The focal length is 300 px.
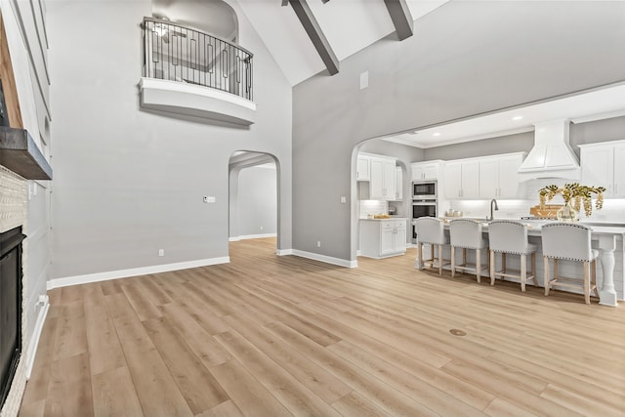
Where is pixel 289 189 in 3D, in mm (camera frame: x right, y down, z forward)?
(-561, -454, 7227)

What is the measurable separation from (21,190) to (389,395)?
2668 millimetres

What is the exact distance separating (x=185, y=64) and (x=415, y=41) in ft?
21.9

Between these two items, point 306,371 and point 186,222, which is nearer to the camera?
point 306,371

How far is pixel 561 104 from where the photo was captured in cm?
554

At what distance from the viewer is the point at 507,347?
2545mm

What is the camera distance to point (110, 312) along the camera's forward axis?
3342 millimetres

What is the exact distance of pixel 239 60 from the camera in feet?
21.7

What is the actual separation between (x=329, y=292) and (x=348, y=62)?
446 cm

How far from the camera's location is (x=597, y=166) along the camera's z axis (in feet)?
20.1

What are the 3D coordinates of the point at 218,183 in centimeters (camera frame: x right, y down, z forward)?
(-192, -52, 602)

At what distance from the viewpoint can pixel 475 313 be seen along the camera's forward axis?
131 inches

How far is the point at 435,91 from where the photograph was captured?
4.39m

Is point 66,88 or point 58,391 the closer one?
point 58,391

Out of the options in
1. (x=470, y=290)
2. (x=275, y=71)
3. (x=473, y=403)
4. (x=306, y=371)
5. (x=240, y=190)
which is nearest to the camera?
(x=473, y=403)

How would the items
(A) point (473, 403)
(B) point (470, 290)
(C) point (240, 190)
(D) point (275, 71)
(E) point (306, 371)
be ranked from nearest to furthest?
(A) point (473, 403)
(E) point (306, 371)
(B) point (470, 290)
(D) point (275, 71)
(C) point (240, 190)

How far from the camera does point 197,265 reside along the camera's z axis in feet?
18.9

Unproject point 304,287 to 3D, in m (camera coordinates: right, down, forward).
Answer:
(-0.12, 1.17, 4.35)

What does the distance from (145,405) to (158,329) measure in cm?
119

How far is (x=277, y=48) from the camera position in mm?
6633

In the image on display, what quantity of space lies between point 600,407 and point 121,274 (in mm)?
5870

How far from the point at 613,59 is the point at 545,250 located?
2.35 meters

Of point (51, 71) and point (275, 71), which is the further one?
point (275, 71)
